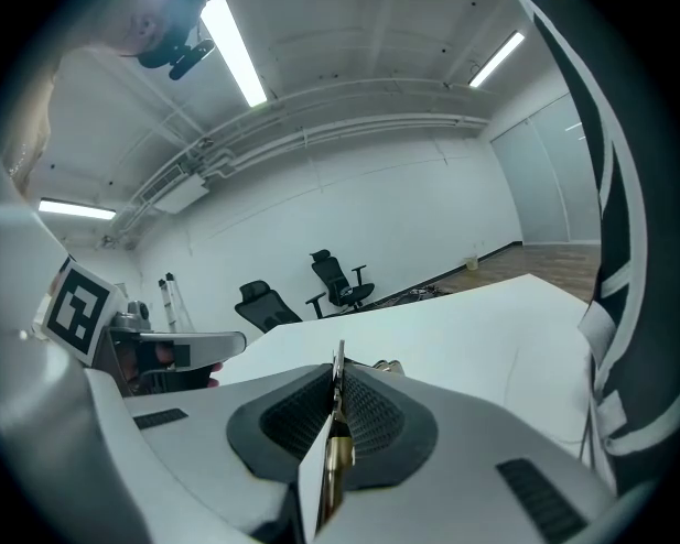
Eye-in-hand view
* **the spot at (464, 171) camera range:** 8 feet
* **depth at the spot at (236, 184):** 8 feet
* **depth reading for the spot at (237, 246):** 8 feet
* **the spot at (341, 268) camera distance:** 8 feet
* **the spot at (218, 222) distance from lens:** 8 feet
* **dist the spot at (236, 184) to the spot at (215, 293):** 6 feet
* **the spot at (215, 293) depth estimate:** 8 feet
